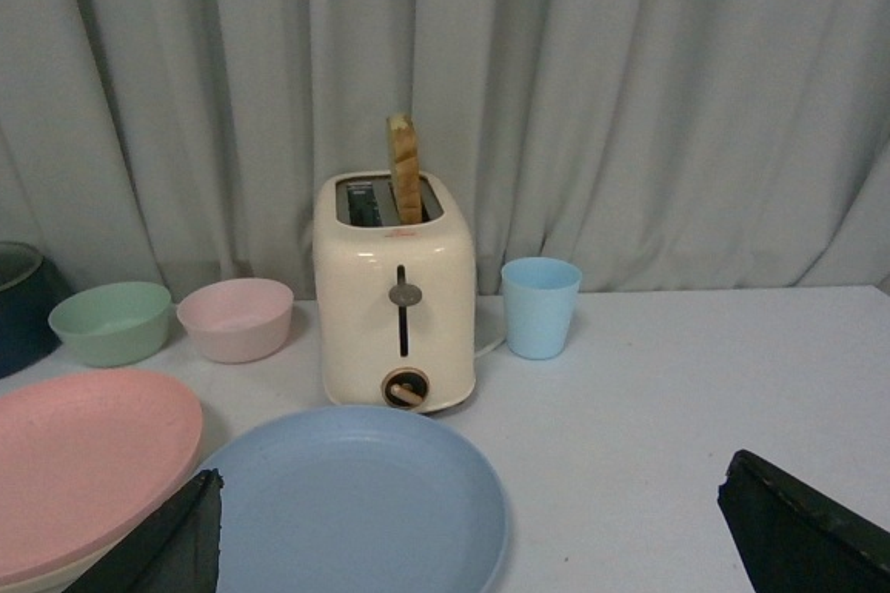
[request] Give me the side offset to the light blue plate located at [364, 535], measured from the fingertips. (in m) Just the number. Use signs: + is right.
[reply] -0.032
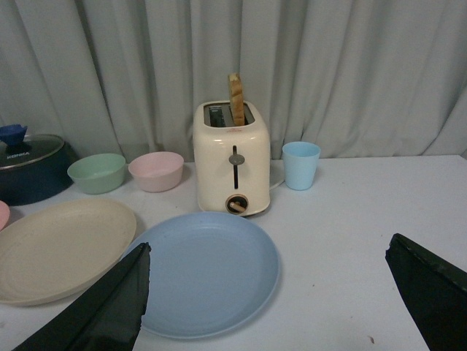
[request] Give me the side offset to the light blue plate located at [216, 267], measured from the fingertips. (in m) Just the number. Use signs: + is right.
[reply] -0.035
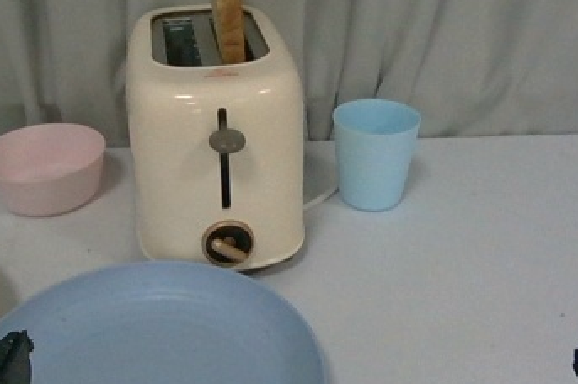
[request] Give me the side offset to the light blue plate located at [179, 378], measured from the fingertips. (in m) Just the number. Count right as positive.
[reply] -0.038
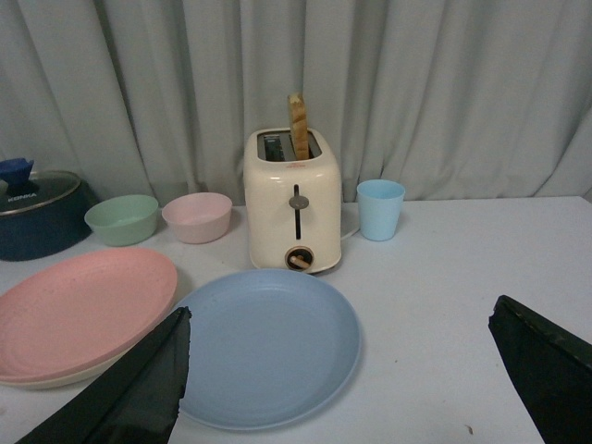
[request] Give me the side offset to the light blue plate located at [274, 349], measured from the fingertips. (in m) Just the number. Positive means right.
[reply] -0.034
